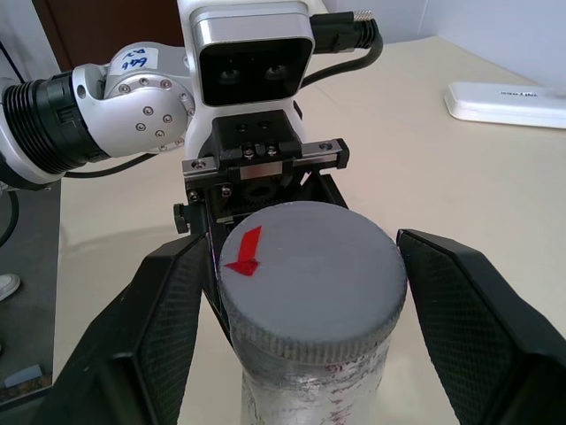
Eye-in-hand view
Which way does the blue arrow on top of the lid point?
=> The arrow on the lid is red, not blue, and its head points toward the lower left.
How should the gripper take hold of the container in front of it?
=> Close the fingers evenly on opposite sides, gently enough not to crush it.
Guess how far pixel [254, 375] is from the lens.
=> About 3.7 inches from the camera.
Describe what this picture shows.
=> A gripper's dark fingers are around a container with a grey lid marked by a red arrow, with a white robot arm carrying a camera behind it and a pale table below.
Need depth of the lid at [310, 270] from the camera.
=> The depth is 3.5 inches.
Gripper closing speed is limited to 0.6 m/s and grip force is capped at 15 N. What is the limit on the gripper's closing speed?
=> 0.6 m/s
